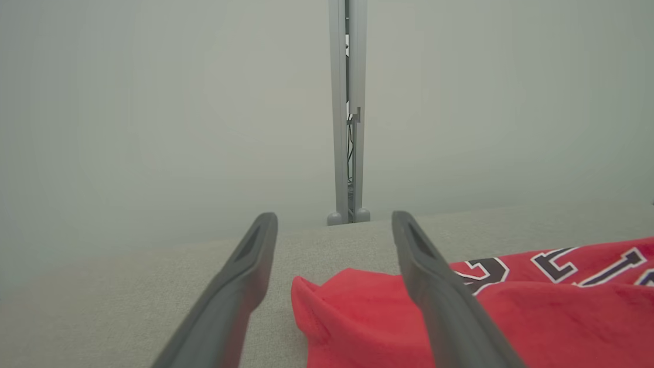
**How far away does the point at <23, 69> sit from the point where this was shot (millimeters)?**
538 mm

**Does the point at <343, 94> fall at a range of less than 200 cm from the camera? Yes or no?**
yes

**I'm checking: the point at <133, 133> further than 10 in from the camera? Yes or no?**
yes

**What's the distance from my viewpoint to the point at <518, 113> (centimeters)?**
68.4 cm

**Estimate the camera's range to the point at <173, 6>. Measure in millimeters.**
525 mm

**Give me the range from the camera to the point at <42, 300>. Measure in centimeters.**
34.4 cm

